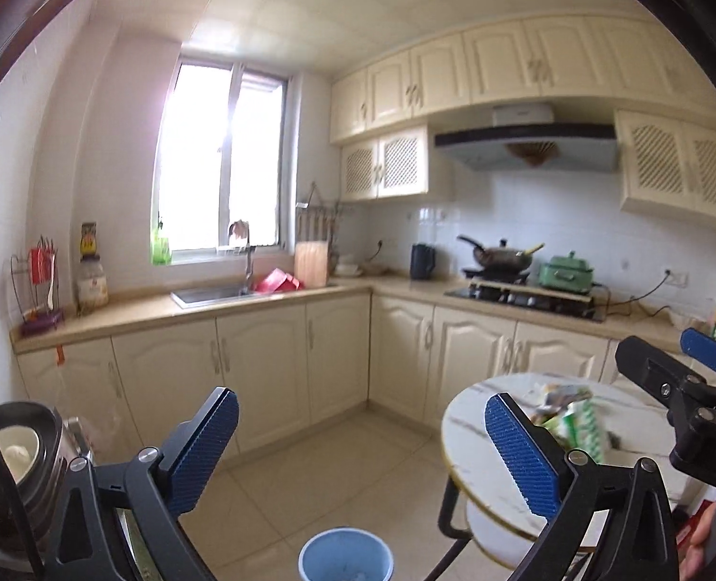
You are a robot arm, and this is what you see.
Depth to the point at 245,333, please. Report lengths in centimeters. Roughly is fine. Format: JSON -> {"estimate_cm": 119}
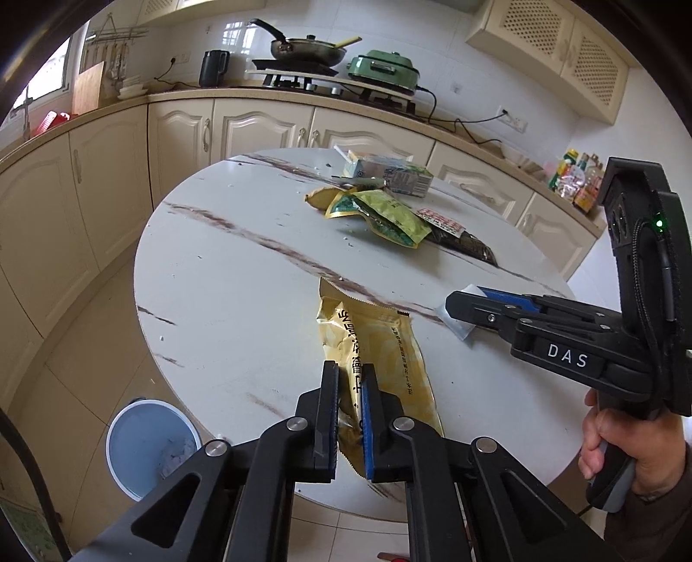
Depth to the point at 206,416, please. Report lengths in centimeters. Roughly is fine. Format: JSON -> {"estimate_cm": 12}
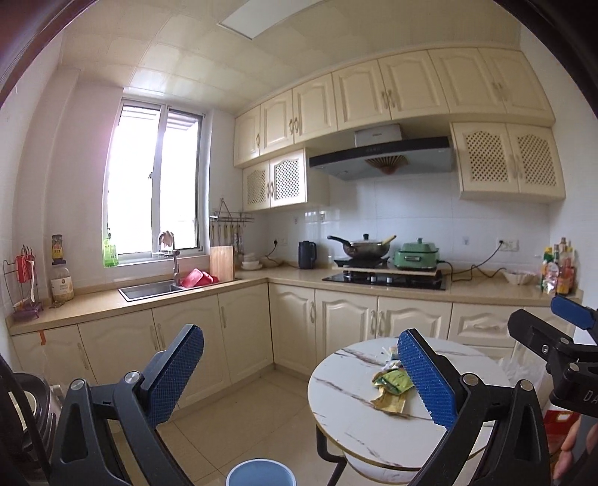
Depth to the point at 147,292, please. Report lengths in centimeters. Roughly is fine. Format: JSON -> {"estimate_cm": 118}
